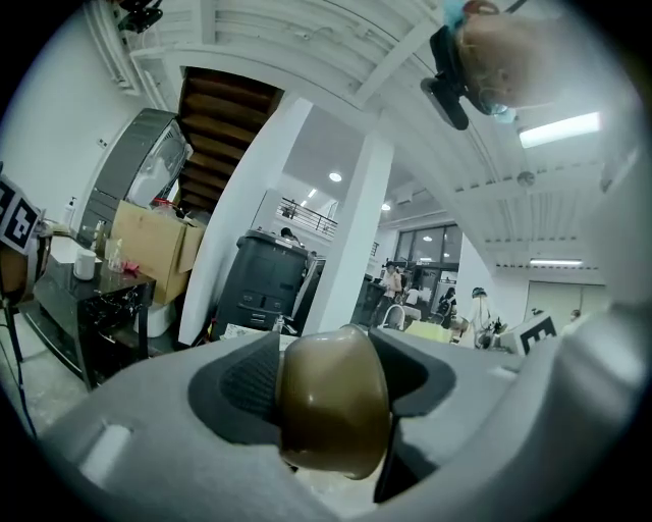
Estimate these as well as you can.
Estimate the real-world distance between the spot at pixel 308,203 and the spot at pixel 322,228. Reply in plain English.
Roughly 1.32 m.
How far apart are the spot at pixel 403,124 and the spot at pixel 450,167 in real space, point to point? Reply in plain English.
It's about 0.84 m.
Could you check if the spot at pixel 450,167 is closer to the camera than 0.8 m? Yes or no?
no
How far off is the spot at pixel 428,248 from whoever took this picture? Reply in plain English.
Looks like 6.10 m.
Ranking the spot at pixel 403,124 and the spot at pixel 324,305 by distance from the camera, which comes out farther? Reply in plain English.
The spot at pixel 403,124 is further.
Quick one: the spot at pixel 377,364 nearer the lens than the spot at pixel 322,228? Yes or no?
yes
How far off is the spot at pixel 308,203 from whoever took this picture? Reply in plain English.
Looks like 6.57 m.
